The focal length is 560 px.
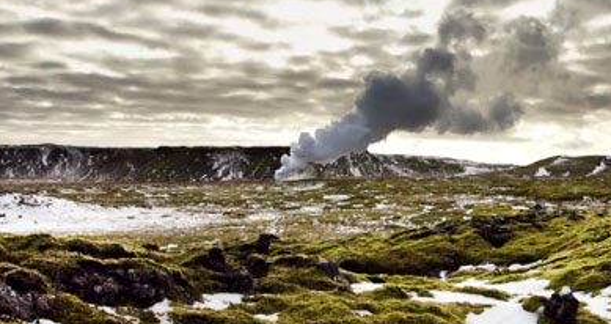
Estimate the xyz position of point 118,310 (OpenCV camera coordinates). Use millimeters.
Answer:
(-5636, 4587, 19237)

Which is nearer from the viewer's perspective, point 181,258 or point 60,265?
point 60,265

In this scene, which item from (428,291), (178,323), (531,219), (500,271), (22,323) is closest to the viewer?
(22,323)

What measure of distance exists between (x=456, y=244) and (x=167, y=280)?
122ft

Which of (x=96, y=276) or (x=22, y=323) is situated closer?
(x=22, y=323)

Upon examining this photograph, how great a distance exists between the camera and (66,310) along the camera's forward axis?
56.0ft

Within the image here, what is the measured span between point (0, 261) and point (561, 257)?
37071 mm

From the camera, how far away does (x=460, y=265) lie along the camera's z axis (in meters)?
49.6

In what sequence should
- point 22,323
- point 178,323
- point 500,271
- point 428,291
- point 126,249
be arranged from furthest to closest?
point 500,271
point 428,291
point 126,249
point 178,323
point 22,323

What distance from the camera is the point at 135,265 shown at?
72.0ft

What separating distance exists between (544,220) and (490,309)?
4053 centimetres

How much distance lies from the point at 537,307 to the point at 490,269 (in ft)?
66.1

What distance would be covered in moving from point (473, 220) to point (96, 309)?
52653mm

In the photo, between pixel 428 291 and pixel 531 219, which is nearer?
pixel 428 291

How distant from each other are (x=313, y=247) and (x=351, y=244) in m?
5.21

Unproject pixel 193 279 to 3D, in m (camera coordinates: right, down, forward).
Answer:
(-4.31, 4.71, 24.47)

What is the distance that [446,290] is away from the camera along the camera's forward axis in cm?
3162

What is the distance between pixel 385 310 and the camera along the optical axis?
78.1ft

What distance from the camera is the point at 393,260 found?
50.2 metres

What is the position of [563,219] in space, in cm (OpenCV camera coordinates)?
(2997, 675, 6227)

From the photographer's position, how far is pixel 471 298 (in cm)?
2927

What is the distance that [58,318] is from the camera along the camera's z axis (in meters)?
16.7

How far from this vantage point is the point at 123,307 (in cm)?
1961
